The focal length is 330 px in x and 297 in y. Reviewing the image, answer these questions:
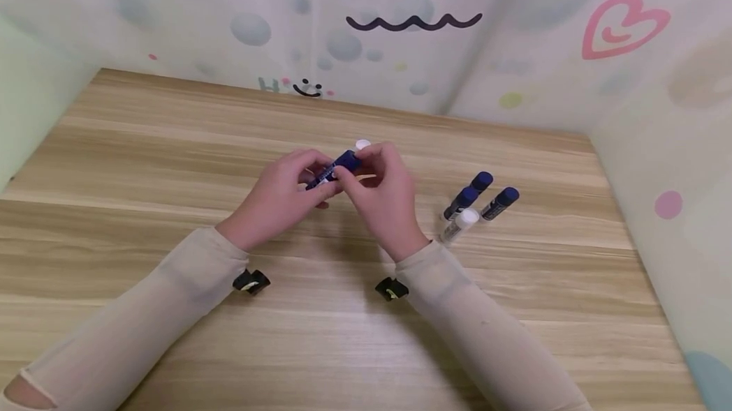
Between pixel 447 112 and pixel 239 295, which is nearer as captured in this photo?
pixel 239 295

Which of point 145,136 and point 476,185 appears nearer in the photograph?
point 476,185

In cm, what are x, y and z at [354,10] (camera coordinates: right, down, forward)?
(-1.7, -31.9, 47.7)

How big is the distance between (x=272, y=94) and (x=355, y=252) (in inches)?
15.19

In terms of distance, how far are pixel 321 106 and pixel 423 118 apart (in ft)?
0.687

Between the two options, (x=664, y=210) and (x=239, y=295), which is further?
(x=664, y=210)

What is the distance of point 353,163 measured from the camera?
416 mm

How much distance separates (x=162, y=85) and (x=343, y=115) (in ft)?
1.111

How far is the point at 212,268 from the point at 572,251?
0.557m

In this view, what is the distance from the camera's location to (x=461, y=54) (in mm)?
544

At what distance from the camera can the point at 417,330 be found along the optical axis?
0.458 m

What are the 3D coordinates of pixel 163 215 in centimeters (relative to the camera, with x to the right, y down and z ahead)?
(-29.2, 1.4, 50.1)

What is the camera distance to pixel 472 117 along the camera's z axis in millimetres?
688

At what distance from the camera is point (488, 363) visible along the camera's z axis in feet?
1.184

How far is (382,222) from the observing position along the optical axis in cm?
37.4

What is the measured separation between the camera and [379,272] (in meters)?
0.494

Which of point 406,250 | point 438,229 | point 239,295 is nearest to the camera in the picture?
point 406,250

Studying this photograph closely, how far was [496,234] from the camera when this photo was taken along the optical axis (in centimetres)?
56.2

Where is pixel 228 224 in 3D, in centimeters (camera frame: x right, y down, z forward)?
(-14.8, 2.2, 37.3)

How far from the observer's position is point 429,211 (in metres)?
0.568

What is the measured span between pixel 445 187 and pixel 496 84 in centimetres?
24.6

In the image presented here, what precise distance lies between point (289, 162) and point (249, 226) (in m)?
0.091

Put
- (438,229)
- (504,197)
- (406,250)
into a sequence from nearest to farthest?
(406,250) → (504,197) → (438,229)
